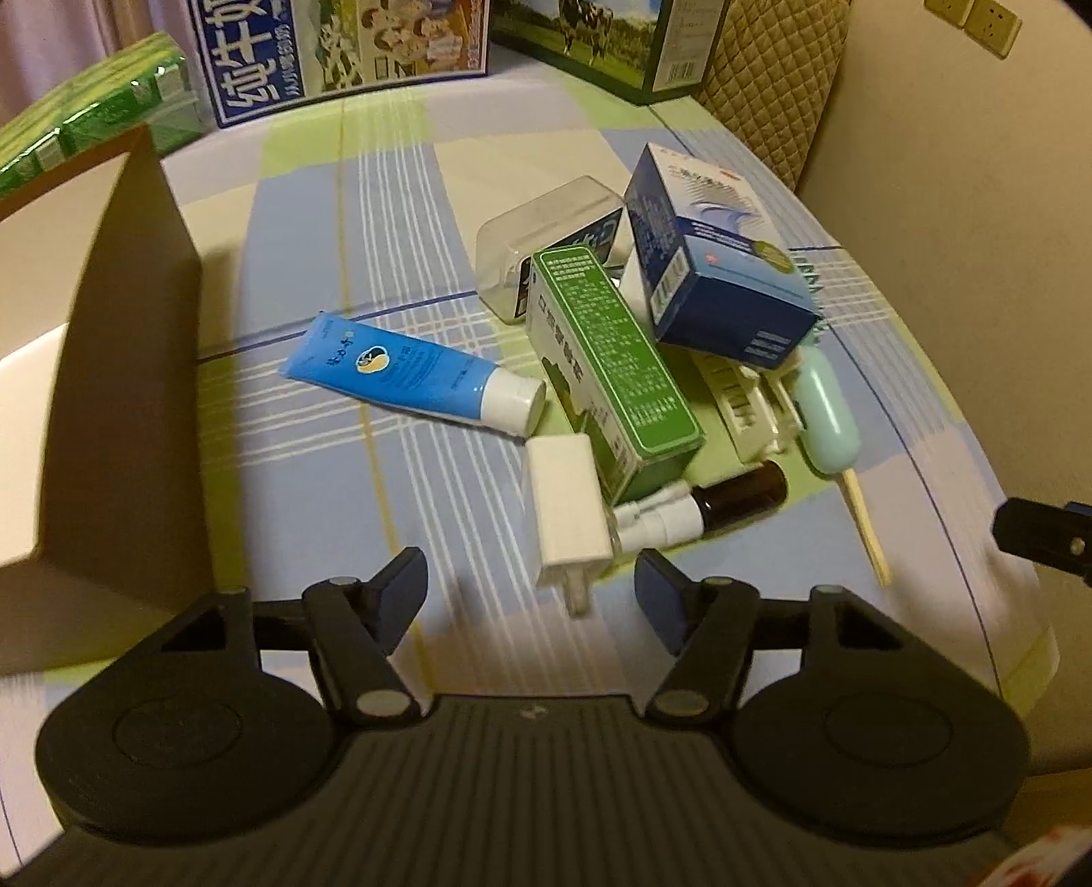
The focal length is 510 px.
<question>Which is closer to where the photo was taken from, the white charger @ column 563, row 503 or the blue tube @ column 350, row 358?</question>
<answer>white charger</answer>
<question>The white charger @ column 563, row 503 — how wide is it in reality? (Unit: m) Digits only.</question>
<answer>0.028</answer>
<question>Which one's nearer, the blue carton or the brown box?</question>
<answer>brown box</answer>
